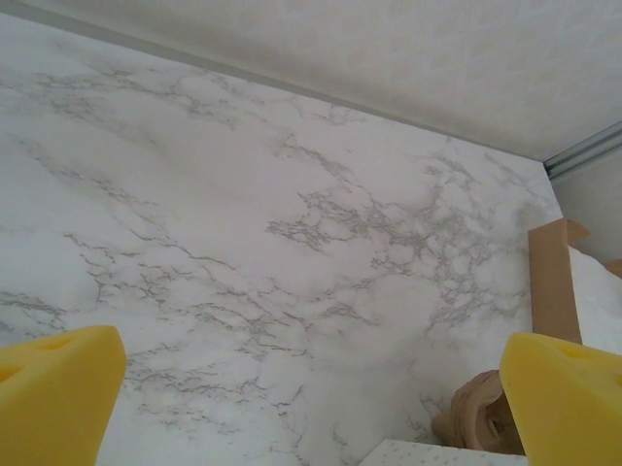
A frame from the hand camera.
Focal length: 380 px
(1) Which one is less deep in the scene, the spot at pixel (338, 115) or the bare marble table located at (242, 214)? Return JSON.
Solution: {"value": "bare marble table located at (242, 214)"}
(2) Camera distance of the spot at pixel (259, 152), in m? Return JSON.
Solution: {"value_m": 0.372}
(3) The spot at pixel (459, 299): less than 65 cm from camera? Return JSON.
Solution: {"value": true}
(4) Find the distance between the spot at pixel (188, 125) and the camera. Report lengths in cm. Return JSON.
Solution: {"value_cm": 34.4}
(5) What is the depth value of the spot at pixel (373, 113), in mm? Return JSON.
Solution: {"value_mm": 493}
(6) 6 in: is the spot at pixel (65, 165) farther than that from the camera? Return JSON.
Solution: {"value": true}
